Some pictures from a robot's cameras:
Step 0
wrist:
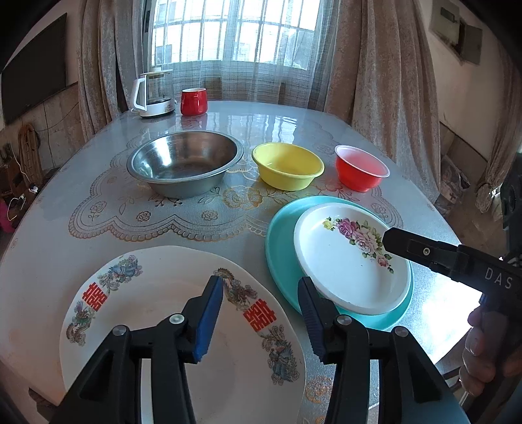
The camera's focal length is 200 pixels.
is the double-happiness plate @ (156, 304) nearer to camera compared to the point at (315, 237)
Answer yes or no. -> yes
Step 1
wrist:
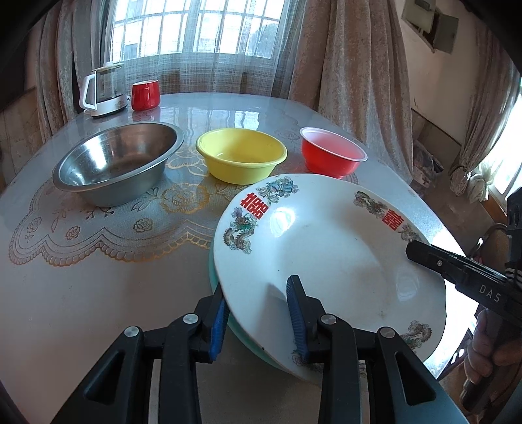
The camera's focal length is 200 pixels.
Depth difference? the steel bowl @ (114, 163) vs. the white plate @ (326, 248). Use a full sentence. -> The distance from the camera to the steel bowl @ (114, 163) minus the distance to the white plate @ (326, 248) comes out to 5 cm.
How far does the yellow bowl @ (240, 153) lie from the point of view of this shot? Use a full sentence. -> The depth of the yellow bowl @ (240, 153) is 29 cm.
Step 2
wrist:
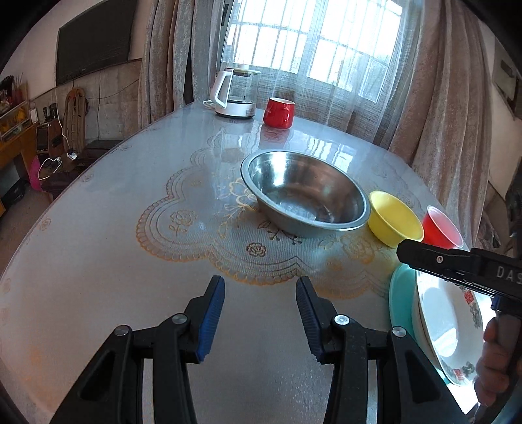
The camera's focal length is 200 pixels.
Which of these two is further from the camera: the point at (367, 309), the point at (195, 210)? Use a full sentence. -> Seen from the camera, of the point at (367, 309) and the point at (195, 210) the further one is the point at (195, 210).
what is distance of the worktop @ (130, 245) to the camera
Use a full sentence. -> The camera is separated from the worktop @ (130, 245) by 19 cm.
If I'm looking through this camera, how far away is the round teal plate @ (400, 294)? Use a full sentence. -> From the viewpoint of this photo, the round teal plate @ (400, 294) is 19 cm away.
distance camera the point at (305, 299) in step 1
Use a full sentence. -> The depth of the point at (305, 299) in step 1 is 9 cm.
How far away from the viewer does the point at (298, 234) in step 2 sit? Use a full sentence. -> From the lens, the point at (298, 234) in step 2 is about 23 cm away.
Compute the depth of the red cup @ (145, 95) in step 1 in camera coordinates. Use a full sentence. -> The z-distance from the camera to the red cup @ (145, 95) in step 1 is 40 cm.
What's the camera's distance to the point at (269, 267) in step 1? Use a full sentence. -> Measured from the camera, the point at (269, 267) in step 1 is 14 cm away.
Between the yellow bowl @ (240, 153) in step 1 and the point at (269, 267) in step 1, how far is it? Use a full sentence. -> The point at (269, 267) in step 1 and the yellow bowl @ (240, 153) in step 1 are 21 cm apart.
